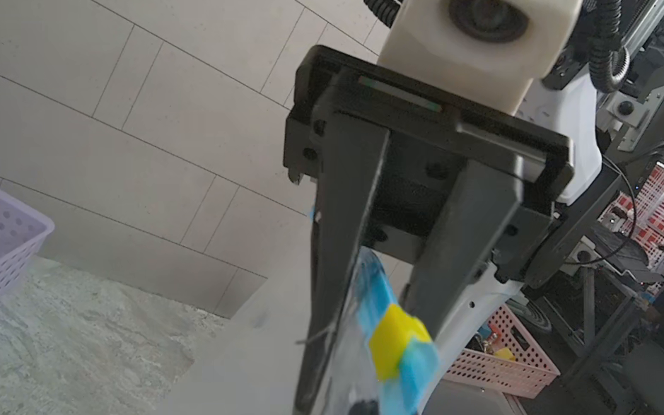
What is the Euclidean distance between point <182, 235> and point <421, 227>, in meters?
It's about 0.622 m.

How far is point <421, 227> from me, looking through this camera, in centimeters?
16.0 cm, roughly.

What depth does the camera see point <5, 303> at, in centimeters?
Roughly 57.4 cm.

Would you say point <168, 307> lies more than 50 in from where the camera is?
no

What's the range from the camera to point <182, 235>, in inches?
That's 28.8 in.

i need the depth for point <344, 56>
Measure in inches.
6.4 in or so.

